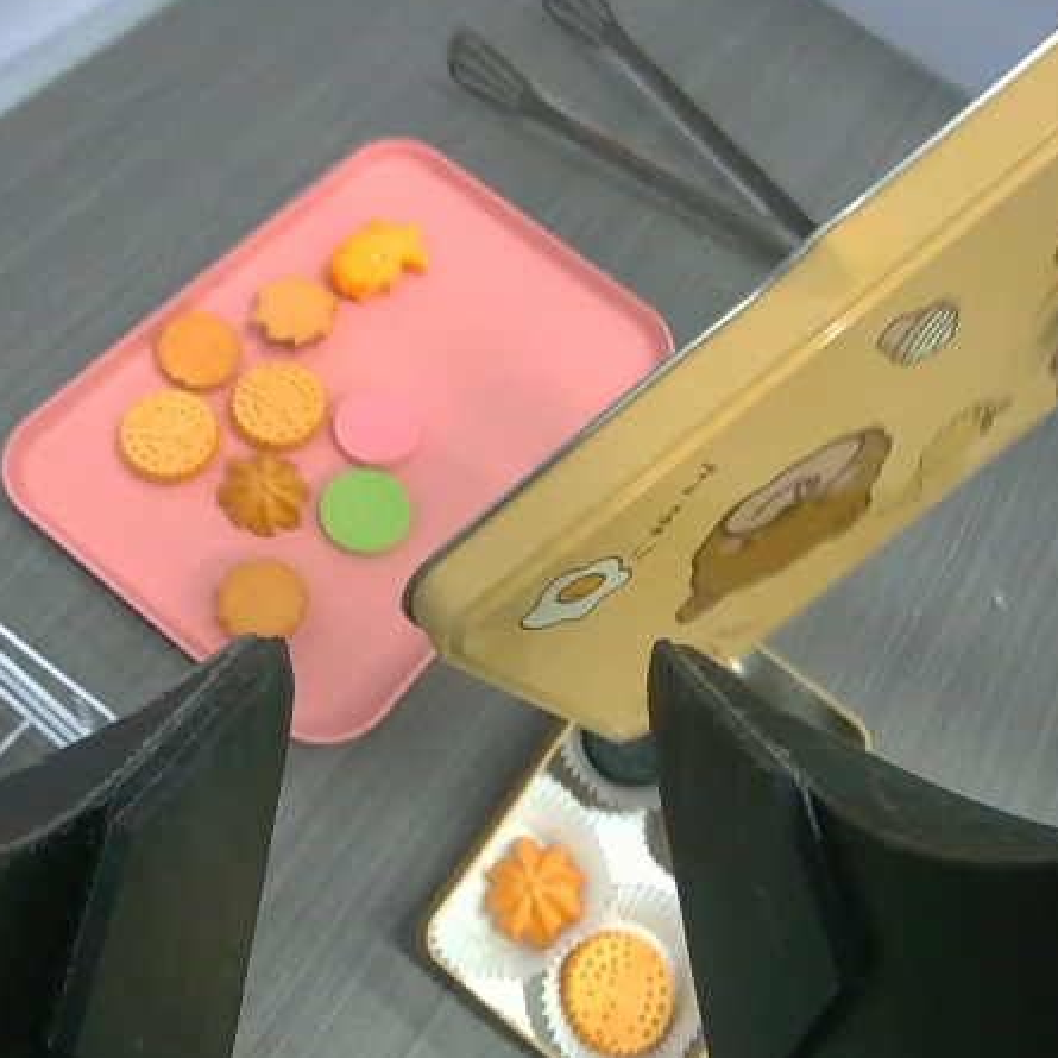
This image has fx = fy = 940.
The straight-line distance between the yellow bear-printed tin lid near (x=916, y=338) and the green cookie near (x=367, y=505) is 32 centimeters.
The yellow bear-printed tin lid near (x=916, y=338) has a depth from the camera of 16 centimeters.
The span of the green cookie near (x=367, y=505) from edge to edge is 4 centimeters.
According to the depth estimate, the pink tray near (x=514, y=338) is 51 centimeters from the camera.
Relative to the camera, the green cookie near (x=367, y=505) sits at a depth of 45 centimeters.
